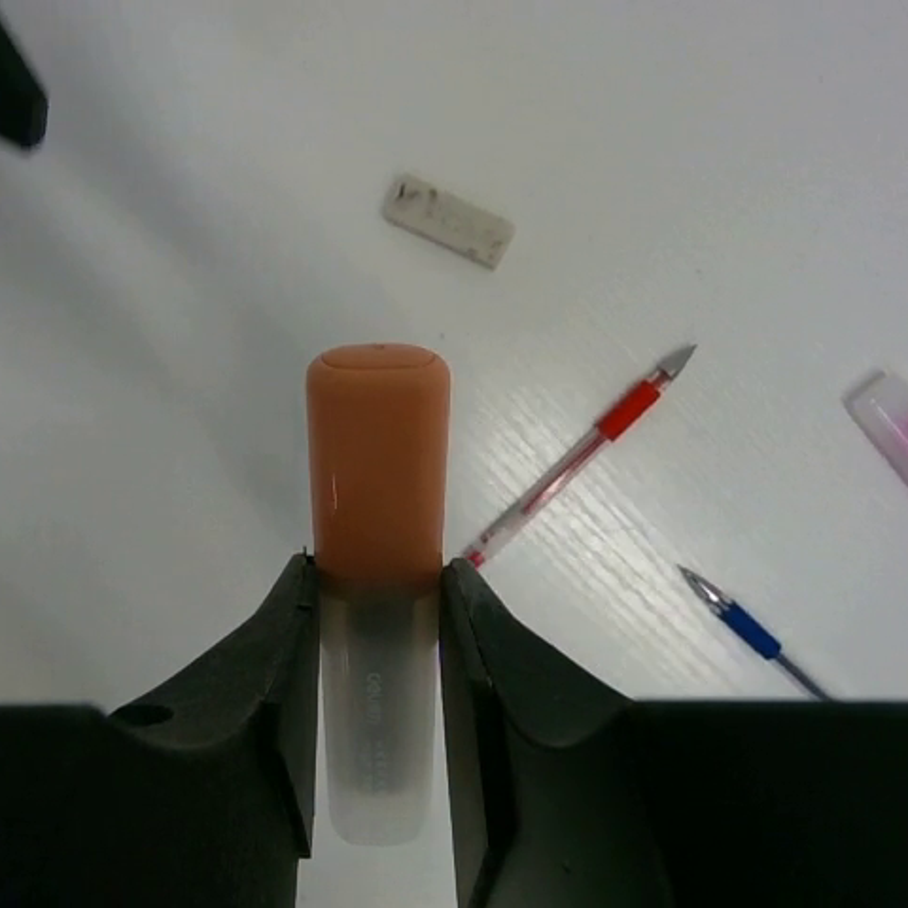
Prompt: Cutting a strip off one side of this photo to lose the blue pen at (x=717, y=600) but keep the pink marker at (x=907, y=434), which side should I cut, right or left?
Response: Left.

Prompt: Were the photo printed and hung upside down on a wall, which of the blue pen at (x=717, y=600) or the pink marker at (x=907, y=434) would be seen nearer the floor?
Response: The pink marker.

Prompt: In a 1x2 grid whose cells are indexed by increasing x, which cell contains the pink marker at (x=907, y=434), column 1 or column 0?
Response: Column 1.

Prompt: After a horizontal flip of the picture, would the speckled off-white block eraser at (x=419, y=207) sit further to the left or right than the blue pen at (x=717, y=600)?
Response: Right.

